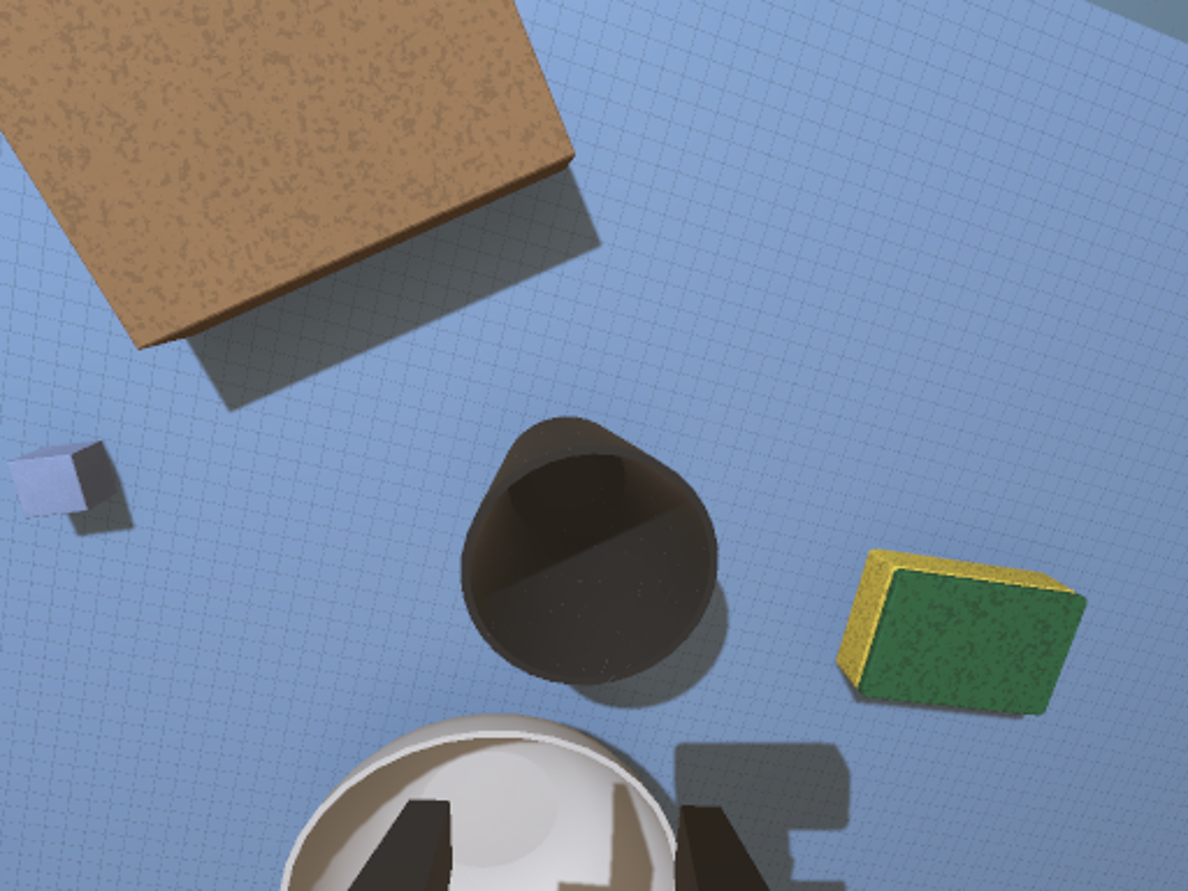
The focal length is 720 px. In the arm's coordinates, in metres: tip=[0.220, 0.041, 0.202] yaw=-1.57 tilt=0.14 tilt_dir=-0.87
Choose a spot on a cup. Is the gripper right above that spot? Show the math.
Cup: pixel (588, 555)
Going straight down, the gripper lands at: (527, 483)
Offset right in the image ~ 0.028 m
Offset up in the image ~ -0.028 m
Image right, in the arm's axes = (cos(yaw), sin(yaw)) = (cos(-1.57), sin(-1.57)) = (0.001, -1.000)
Image up, in the arm's axes = (-sin(yaw), cos(yaw)) = (1.000, 0.001)
Move = offset right * image right + offset up * image up = 0.028 * (0.001, -1.000) + (-0.028) * (1.000, 0.001) = (-0.028, -0.028) m
Target = tip + move = (0.220, 0.041) + (-0.028, -0.028) = (0.192, 0.013) m
Length of the move = sqrt((-0.028)**2 + (-0.028)**2) = 0.040 m
Lined up (within 0.02 m)? 0.040 >= 0.02, so no
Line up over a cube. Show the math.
Cube: pixel (63, 479)
Going straight down, the gripper lands at: (527, 483)
Offset right in the image ~ -0.185 m
Offset up in the image ~ 0.009 m
Image right, in the arm's axes = (cos(yaw), sin(yaw)) = (cos(-1.57), sin(-1.57)) = (0.001, -1.000)
Image up, in the arm's axes = (-sin(yaw), cos(yaw)) = (1.000, 0.001)
Move = offset right * image right + offset up * image up = -0.185 * (0.001, -1.000) + 0.009 * (1.000, 0.001) = (0.009, 0.185) m
Target = tip + move = (0.220, 0.041) + (0.009, 0.185) = (0.229, 0.226) m
Length of the move = sqrt(0.009**2 + 0.185**2) = 0.185 m
Lined up before moving (within 0.02 m)? 0.185 >= 0.02, so no
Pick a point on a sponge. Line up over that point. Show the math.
Sponge: pixel (959, 632)
Going straight down, the gripper lands at: (527, 483)
Offset right in the image ~ 0.210 m
Offset up in the image ~ -0.068 m
Image right, in the arm's axes = (cos(yaw), sin(yaw)) = (cos(-1.57), sin(-1.57)) = (0.001, -1.000)
Image up, in the arm's axes = (-sin(yaw), cos(yaw)) = (1.000, 0.001)
Move = offset right * image right + offset up * image up = 0.210 * (0.001, -1.000) + (-0.068) * (1.000, 0.001) = (-0.068, -0.210) m
Target = tip + move = (0.220, 0.041) + (-0.068, -0.210) = (0.152, -0.169) m
Length of the move = sqrt((-0.068)**2 + (-0.210)**2) = 0.221 m
Lined up before moving (within 0.02 m)? 0.221 >= 0.02, so no
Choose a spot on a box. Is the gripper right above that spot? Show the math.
Box: pixel (263, 138)
Going straight down, the gripper lands at: (527, 483)
Offset right in the image ~ -0.092 m
Offset up in the image ~ 0.137 m
Image right, in the arm's axes = (cos(yaw), sin(yaw)) = (cos(-1.57), sin(-1.57)) = (0.001, -1.000)
Image up, in the arm's axes = (-sin(yaw), cos(yaw)) = (1.000, 0.001)
Move = offset right * image right + offset up * image up = -0.092 * (0.001, -1.000) + 0.137 * (1.000, 0.001) = (0.137, 0.092) m
Target = tip + move = (0.220, 0.041) + (0.137, 0.092) = (0.357, 0.133) m
Length of the move = sqrt(0.137**2 + 0.092**2) = 0.165 m
Lined up (within 0.02 m)? 0.165 >= 0.02, so no
